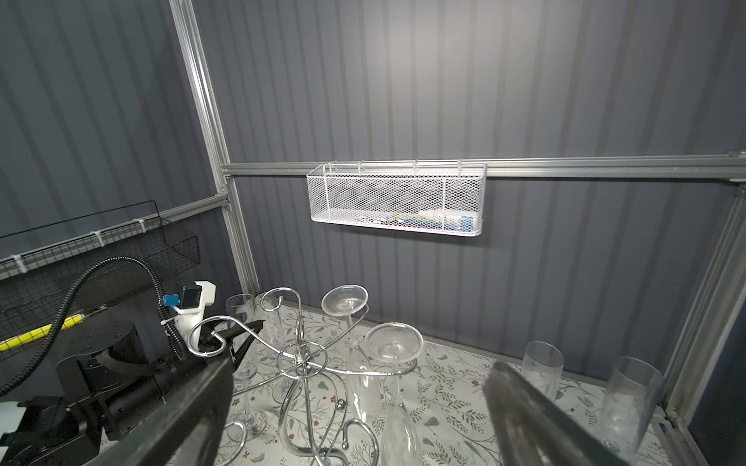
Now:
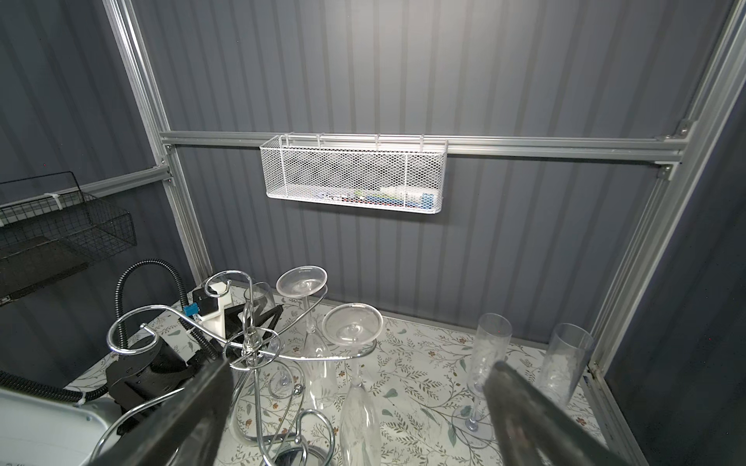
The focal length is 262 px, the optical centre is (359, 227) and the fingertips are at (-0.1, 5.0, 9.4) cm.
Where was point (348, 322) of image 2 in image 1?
[389, 340]
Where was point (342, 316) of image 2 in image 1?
[383, 335]
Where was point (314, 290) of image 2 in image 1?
[356, 309]
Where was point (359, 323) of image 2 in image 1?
[399, 342]
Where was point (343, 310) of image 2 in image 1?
[384, 329]
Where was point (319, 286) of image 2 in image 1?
[361, 305]
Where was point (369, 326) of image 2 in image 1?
[409, 345]
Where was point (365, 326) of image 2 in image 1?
[406, 345]
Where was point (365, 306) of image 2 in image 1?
[405, 325]
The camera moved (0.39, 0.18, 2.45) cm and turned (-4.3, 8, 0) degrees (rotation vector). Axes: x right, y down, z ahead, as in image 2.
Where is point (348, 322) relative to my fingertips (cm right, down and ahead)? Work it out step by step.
Match in image 1: (389, 340)
Lens distortion: small
With the camera's turn undone = (389, 340) rotated by (4.3, -8, 0) degrees = (352, 317)
Parallax in y = 317 - 322 = -5 px, too small to triangulate
Estimated depth: about 31.0 cm
Right of the camera: about -1.3 cm
Down from the camera: about 10.6 cm
Offset = (right, down, depth) - fingertips = (-1.3, 10.6, 31.0) - (-0.1, 5.0, 9.4) = (-1.2, 5.6, 21.6) cm
Between the fingers? no
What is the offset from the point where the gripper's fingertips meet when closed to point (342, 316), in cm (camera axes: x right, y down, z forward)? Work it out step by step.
Match in image 1: (383, 335)
Lens distortion: small
With the camera's turn undone = (383, 335) rotated by (4.3, -8, 0) degrees = (346, 312)
Parallax in x = 346 - 342 = 4 px, too small to triangulate
Estimated depth: about 31.4 cm
Right of the camera: about -2.1 cm
Down from the camera: about 10.1 cm
Offset = (right, down, depth) - fingertips = (-2.1, 10.1, 31.4) - (-0.1, 5.0, 9.4) = (-2.0, 5.1, 22.0) cm
Between the fingers? no
